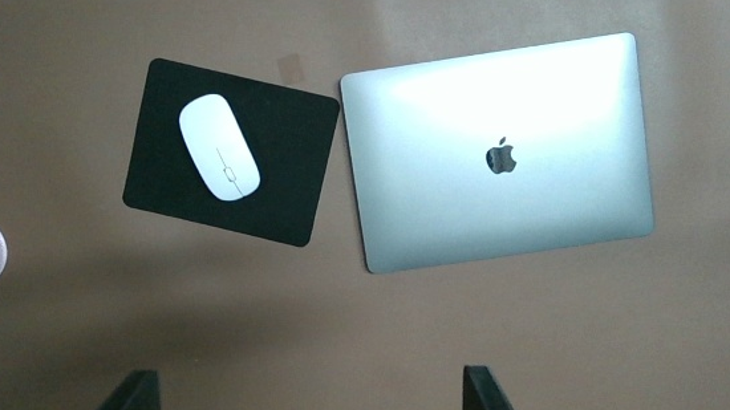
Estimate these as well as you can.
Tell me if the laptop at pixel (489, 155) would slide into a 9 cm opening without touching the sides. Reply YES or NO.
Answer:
NO.
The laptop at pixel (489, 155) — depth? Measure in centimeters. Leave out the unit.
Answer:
53.0
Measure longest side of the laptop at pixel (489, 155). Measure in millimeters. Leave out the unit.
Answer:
303
